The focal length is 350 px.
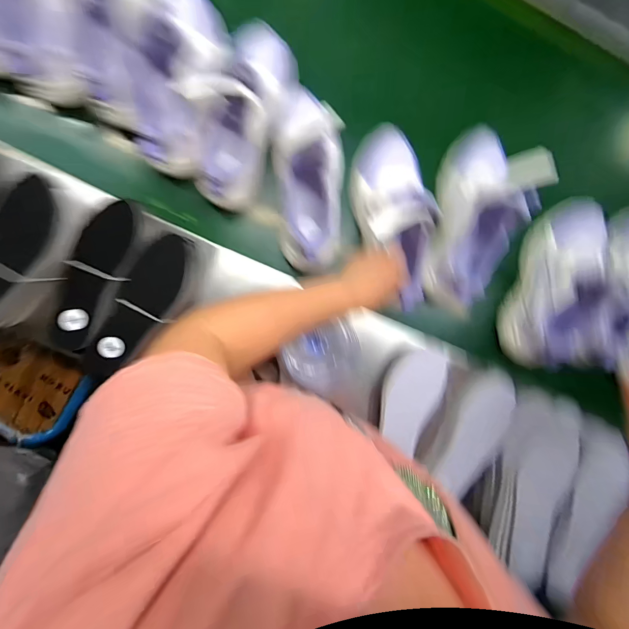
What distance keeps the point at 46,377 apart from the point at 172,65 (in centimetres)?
57.9

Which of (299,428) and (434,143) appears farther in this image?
(434,143)

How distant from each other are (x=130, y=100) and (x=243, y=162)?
167mm

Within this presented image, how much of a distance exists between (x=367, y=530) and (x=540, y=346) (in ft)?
1.555

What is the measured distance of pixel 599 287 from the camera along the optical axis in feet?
1.722

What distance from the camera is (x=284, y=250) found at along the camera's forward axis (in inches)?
21.19

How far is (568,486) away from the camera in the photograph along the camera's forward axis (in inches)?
19.66

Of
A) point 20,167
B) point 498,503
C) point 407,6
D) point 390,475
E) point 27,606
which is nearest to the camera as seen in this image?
point 27,606

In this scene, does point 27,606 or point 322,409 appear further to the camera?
point 322,409

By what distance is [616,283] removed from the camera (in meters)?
0.515

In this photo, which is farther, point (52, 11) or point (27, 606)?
point (52, 11)

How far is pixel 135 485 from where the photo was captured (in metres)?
0.138

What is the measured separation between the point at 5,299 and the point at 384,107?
84.6cm

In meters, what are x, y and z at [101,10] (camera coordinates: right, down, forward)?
(-0.258, -0.367, 0.418)

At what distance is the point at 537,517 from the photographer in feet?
1.622

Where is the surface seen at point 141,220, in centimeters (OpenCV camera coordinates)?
(-24.2, -13.1, 48.3)

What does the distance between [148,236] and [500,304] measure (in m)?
0.568

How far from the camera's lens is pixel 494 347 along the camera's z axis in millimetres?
589

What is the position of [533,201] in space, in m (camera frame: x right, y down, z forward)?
(0.273, -0.141, 0.432)

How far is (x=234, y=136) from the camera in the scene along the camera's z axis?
1.597ft

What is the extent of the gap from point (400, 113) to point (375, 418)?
0.712m

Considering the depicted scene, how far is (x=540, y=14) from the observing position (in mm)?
581

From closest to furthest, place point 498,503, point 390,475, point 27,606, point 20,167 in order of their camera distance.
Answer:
point 27,606 → point 390,475 → point 20,167 → point 498,503
